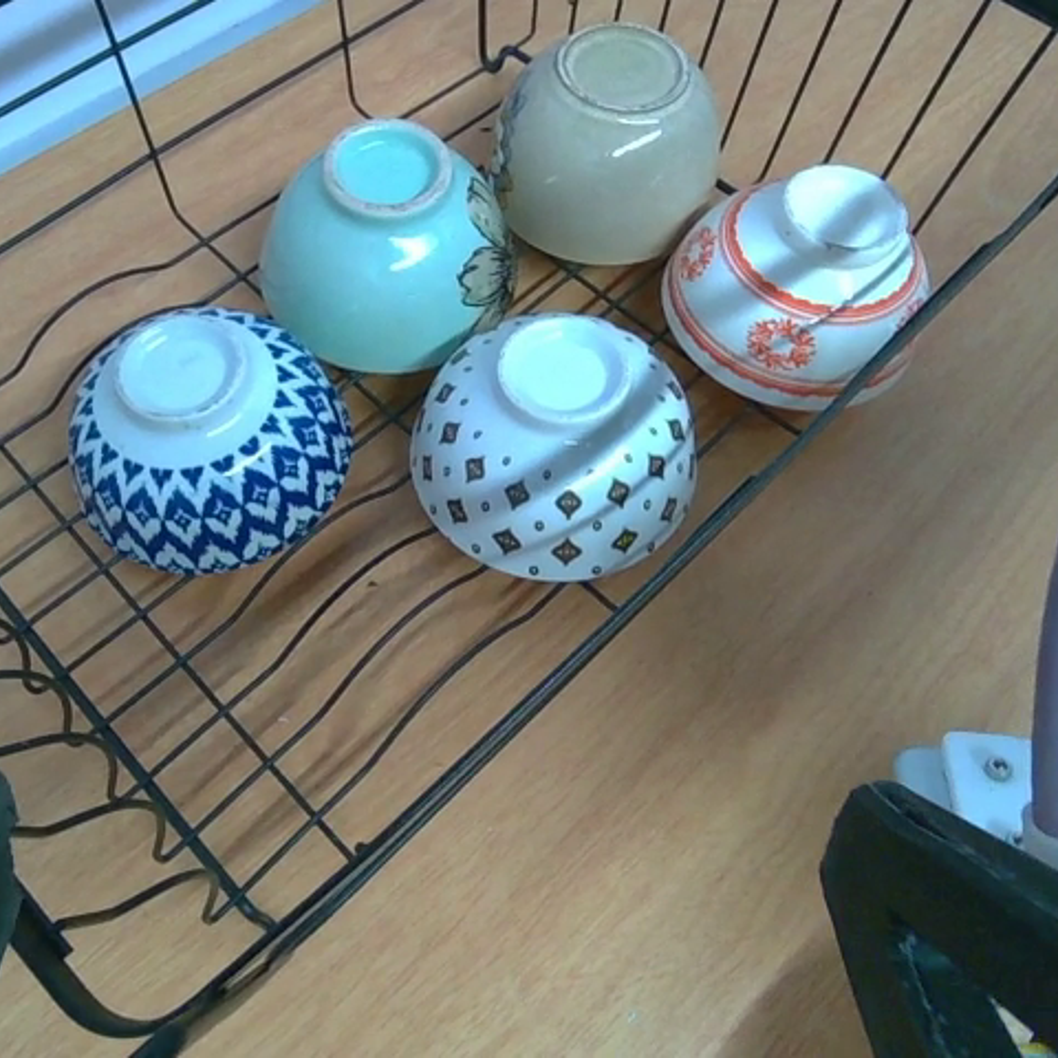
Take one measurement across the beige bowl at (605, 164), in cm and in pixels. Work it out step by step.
Physical size ~ 9.9 cm
Opposite edges: (497, 143), (717, 143)
Size in the image = 717 - 497 = 220 px
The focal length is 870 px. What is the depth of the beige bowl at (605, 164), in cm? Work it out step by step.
Distance from the camera = focal length * physical size / size in the image = 870 * 9.9 / 220 = 39.1 cm
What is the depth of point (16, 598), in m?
0.356
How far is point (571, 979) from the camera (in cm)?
29.8
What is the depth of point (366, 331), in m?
0.355
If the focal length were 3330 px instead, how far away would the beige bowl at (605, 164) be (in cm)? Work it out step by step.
Distance from the camera = focal length * physical size / size in the image = 3330 * 9.9 / 220 = 149.8 cm
